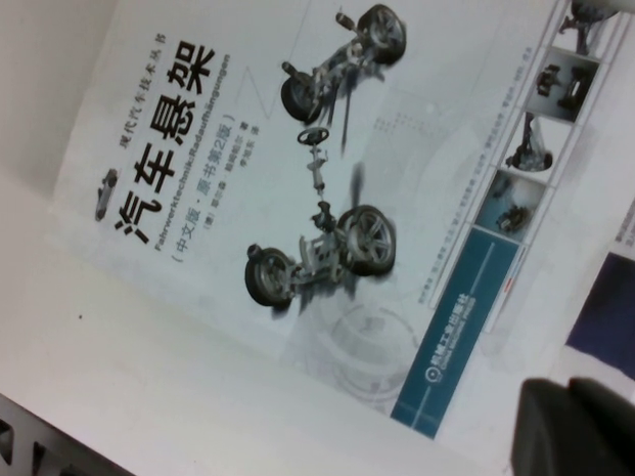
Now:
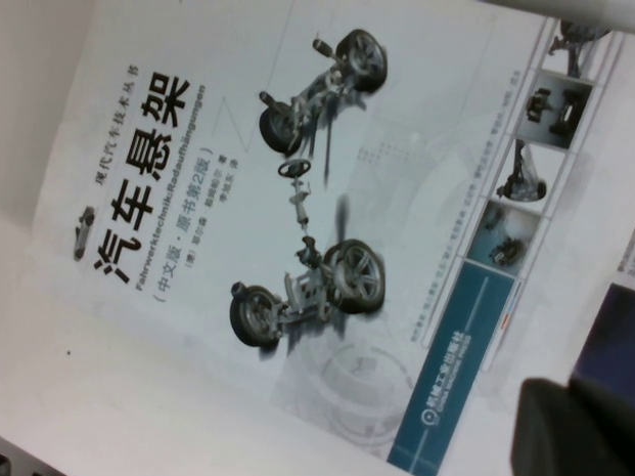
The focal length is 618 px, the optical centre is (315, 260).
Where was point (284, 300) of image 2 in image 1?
[298, 262]
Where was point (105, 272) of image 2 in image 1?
[126, 233]
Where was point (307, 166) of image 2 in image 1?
[325, 134]
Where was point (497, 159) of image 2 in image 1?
[507, 130]
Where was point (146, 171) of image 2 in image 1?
[169, 136]
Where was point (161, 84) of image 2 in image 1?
[187, 52]
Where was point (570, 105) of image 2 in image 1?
[577, 81]
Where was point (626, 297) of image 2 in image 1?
[623, 266]
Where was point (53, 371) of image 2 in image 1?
[65, 333]
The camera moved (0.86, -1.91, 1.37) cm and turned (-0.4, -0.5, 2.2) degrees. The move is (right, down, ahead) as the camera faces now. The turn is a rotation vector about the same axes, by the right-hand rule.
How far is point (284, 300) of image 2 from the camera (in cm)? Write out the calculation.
Same point in image 1: (298, 262)
Lens distortion: small
Without the rotation = (298, 262) rotated by (0.4, 0.5, -2.2) degrees = (303, 258)
Disparity in y = 258 - 300 = -42 px
Pixels from centre = 258 - 260 = -2 px
Depth = (focal length × move down - pixels from centre × move ahead) / disparity = (618 × (-1.91) - (-2) × 1.37) / (-42) = (-1180.38 - (-2.74)) / (-42) = -1177.64 / (-42) = 28.0 cm
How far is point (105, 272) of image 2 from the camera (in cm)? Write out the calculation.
Same point in image 1: (126, 233)
Lens distortion: small
Without the rotation = (126, 233) rotated by (0.4, 0.5, -2.2) degrees = (131, 236)
Disparity in y = 236 - 272 = -36 px
Pixels from centre = 236 - 260 = -24 px
Depth = (focal length × move down - pixels from centre × move ahead) / disparity = (618 × (-1.91) - (-24) × 1.37) / (-36) = (-1180.38 - (-32.88)) / (-36) = -1147.5 / (-36) = 31.9 cm
